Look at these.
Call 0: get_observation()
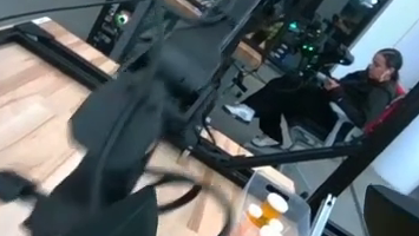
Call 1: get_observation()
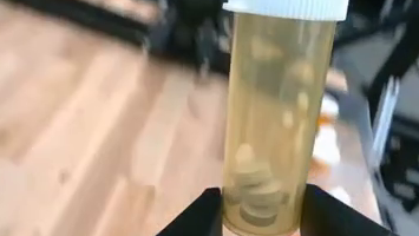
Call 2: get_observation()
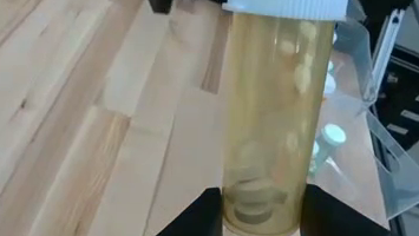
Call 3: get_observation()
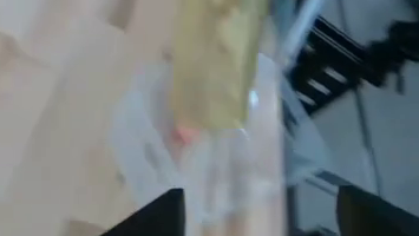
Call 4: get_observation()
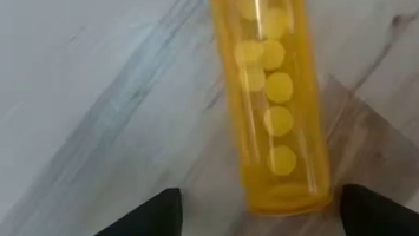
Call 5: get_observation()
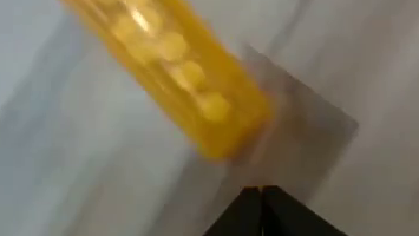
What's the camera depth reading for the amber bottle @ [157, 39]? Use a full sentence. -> Looking through the camera, the amber bottle @ [157, 39] is about 0.3 feet away.
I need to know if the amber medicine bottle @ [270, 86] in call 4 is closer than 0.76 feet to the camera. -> Yes
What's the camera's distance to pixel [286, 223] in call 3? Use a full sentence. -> Along the camera's viewing axis, pixel [286, 223] in call 3 is 1.4 feet out.
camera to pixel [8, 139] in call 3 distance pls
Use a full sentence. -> The distance between the lens and pixel [8, 139] in call 3 is 1.0 feet.
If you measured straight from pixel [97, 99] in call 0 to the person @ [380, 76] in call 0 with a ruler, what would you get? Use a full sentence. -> Going straight from pixel [97, 99] in call 0 to the person @ [380, 76] in call 0 covers 8.3 feet.
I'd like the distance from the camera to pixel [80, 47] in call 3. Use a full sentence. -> Pixel [80, 47] in call 3 lies at roughly 1.3 feet from the camera.
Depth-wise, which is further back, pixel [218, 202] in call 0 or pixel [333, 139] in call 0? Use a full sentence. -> Checking pixel [218, 202] in call 0 against pixel [333, 139] in call 0, the farther from the camera turns out to be pixel [333, 139] in call 0.
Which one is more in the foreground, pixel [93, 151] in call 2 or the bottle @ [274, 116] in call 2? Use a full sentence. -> Of the two, pixel [93, 151] in call 2 and the bottle @ [274, 116] in call 2, the one nearest the camera is the bottle @ [274, 116] in call 2.
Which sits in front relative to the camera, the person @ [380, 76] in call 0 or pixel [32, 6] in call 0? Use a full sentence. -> Of the person @ [380, 76] in call 0 and pixel [32, 6] in call 0, nearest the camera position is the person @ [380, 76] in call 0.
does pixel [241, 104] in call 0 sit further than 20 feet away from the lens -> No
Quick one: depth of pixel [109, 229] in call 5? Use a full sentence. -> From the lens, pixel [109, 229] in call 5 is about 0.4 feet away.
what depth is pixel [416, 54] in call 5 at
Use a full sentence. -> The distance from the camera to pixel [416, 54] in call 5 comes out to 0.4 feet.
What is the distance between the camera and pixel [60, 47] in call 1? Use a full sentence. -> Pixel [60, 47] in call 1 lies at roughly 2.1 feet from the camera.
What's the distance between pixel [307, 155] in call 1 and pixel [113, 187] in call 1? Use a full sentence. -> The distance separating pixel [307, 155] in call 1 and pixel [113, 187] in call 1 is roughly 1.3 feet.
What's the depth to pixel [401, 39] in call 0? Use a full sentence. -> The distance between the lens and pixel [401, 39] in call 0 is 14.9 feet.
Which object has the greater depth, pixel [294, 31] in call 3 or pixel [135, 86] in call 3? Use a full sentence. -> Measured from the camera, the farther of pixel [294, 31] in call 3 and pixel [135, 86] in call 3 is pixel [294, 31] in call 3.
